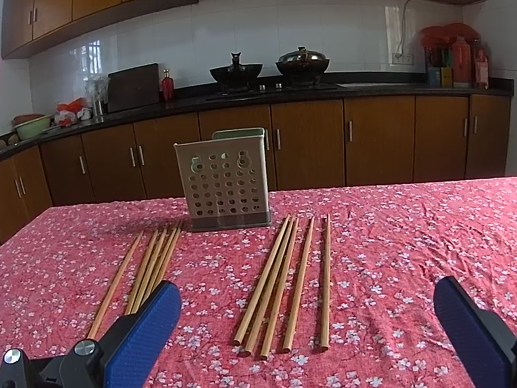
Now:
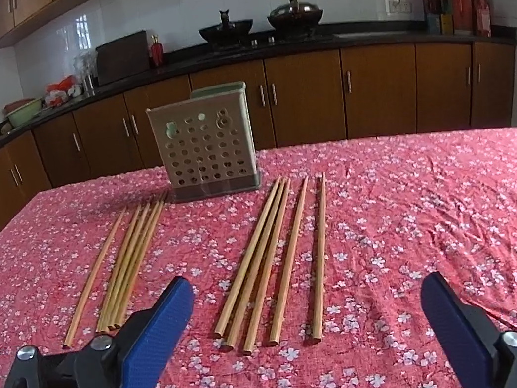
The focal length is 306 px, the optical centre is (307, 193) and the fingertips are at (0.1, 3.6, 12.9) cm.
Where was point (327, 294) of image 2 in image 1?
[332, 313]
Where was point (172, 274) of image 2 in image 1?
[190, 291]
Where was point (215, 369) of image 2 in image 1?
[233, 371]
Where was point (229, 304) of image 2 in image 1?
[247, 318]
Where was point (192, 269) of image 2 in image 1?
[211, 289]
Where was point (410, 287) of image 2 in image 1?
[403, 309]
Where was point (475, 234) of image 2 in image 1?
[461, 268]
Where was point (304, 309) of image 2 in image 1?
[313, 324]
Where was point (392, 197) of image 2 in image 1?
[389, 237]
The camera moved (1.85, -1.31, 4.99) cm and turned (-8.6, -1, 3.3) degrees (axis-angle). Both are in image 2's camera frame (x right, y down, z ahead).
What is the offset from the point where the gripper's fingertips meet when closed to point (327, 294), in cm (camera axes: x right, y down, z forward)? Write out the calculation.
In image 1: (332, 313)
Lens distortion: too large to triangulate
Estimated depth ≈ 25.3 cm
Right of the camera ≈ 1.7 cm
Down from the camera ≈ 8.6 cm
Offset = (right, down, depth) - fingertips = (1.7, 8.6, 25.3) - (0.1, 3.6, 12.9) = (1.6, 5.0, 12.4) cm
Would the fingertips close on that exact spot? no
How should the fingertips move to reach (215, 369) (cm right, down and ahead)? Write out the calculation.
In image 1: (233, 371)
Lens distortion: large, but it has little effect on this depth
Corrected for the turn = (233, 371) rotated by (8.6, 1, -3.3) degrees = (252, 317)
Parallax in y = 317 - 369 = -52 px
Pixels from centre = 317 - 193 = 124 px
Depth = (focal length · move down - pixels from centre · move ahead) / parallax = (306 · (-1.31) - 124 · 4.99) / (-52) = (-400.86 - 618.76) / (-52) = -1019.62 / (-52) = 19.6 cm
Right of the camera ≈ -7.0 cm
Down from the camera ≈ 13.3 cm
Offset = (right, down, depth) - fingertips = (-7.0, 13.3, 19.6) - (0.1, 3.6, 12.9) = (-7.1, 9.7, 6.7) cm
Would the fingertips close on that exact spot? no
